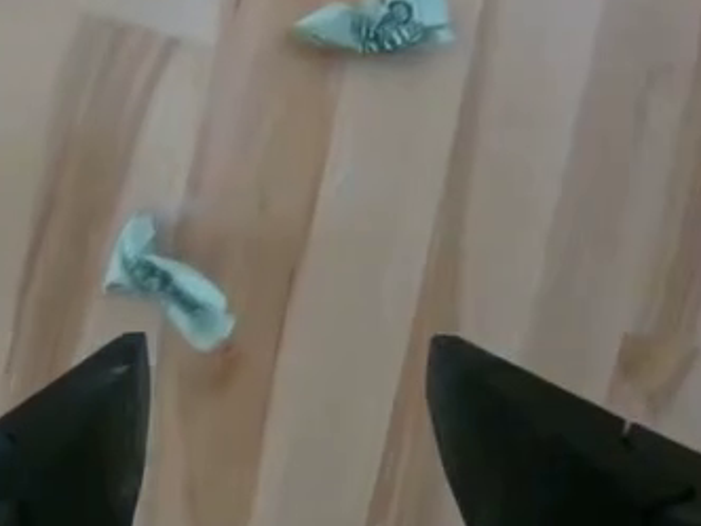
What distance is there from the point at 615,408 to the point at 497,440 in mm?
229

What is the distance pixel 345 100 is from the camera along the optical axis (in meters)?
0.228

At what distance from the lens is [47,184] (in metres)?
0.195

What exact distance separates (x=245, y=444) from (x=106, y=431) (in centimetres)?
16.7

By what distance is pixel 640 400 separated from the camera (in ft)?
0.988

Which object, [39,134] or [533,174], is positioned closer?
[39,134]

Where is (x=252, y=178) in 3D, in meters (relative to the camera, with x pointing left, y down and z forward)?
(0.032, -0.027, 0.220)

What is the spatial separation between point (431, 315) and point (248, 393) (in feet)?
0.237

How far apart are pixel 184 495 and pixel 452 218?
0.441 feet

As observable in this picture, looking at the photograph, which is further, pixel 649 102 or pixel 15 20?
pixel 649 102

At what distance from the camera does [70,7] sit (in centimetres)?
18.8

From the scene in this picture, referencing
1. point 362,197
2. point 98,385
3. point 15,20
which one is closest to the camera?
point 98,385

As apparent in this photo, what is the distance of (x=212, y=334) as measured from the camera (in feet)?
0.735

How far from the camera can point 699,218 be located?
0.295 meters

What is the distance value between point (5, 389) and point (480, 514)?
16.4 centimetres

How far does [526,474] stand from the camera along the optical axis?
82mm

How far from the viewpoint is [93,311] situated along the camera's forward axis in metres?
0.207

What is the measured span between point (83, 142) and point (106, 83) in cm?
1.9

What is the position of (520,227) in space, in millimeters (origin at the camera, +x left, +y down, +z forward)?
(-60, -13, 263)

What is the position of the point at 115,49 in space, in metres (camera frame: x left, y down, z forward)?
(0.071, -0.064, 0.196)

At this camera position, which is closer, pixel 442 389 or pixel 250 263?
pixel 442 389

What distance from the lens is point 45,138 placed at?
7.56 inches

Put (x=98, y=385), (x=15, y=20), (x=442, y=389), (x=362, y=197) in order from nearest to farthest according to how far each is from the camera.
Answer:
(x=98, y=385) < (x=442, y=389) < (x=15, y=20) < (x=362, y=197)
